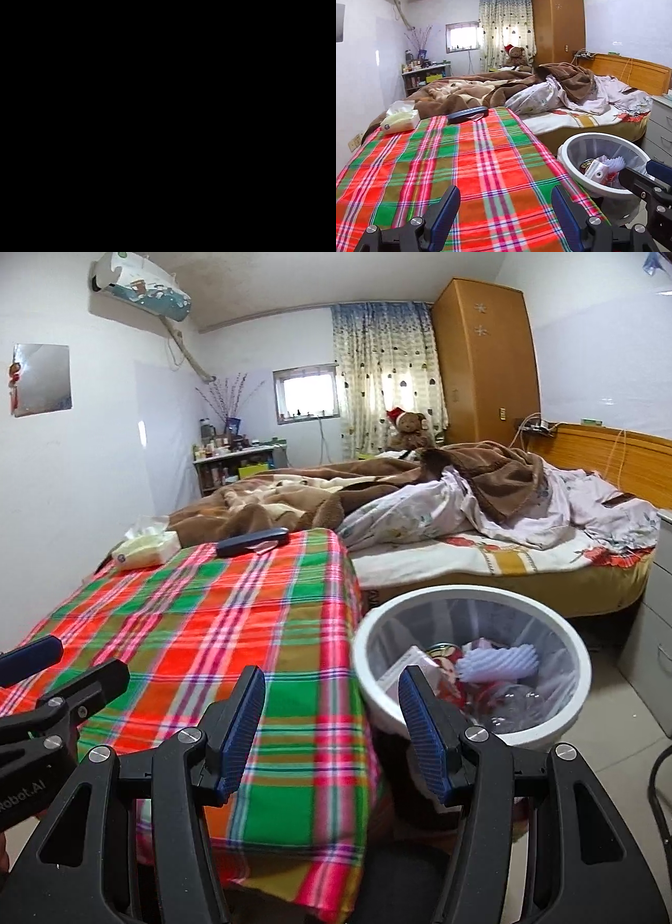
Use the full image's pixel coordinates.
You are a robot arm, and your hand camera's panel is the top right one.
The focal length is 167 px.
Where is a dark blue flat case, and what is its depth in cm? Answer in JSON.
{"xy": [467, 114], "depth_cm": 54.7}
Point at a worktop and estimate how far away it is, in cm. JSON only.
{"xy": [460, 171], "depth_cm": 32.1}
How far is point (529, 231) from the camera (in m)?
0.202
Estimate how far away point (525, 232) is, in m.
0.200
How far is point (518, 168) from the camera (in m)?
0.325
